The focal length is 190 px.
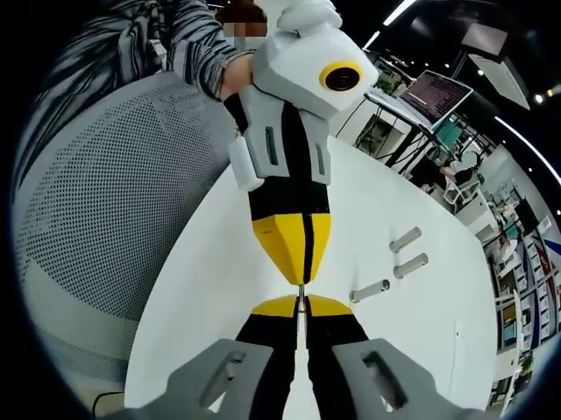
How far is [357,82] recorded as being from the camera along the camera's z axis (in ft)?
0.30

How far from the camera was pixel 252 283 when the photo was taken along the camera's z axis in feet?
0.64

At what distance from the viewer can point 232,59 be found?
0.11 meters

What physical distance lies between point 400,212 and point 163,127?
0.47 metres

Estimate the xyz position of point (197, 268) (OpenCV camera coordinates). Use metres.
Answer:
(-0.105, 0.060, 0.183)

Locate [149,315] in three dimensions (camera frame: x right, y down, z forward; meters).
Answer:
(-0.149, 0.106, 0.129)

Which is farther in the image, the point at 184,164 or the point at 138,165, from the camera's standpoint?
the point at 184,164

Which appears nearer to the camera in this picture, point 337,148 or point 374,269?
point 374,269

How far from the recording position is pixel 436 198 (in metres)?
2.05

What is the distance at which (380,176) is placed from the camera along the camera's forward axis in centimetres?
45.1

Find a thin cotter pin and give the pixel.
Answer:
(301, 294)

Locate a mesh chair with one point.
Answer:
[114,219]

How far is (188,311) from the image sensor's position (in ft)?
0.50

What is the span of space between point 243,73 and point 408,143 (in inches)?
31.66

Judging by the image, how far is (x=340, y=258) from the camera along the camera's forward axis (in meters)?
0.26

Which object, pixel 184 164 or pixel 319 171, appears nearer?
pixel 319 171

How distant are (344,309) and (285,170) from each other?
3.32 inches

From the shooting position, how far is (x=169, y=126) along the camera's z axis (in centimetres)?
17.2

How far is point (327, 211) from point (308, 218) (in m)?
0.02
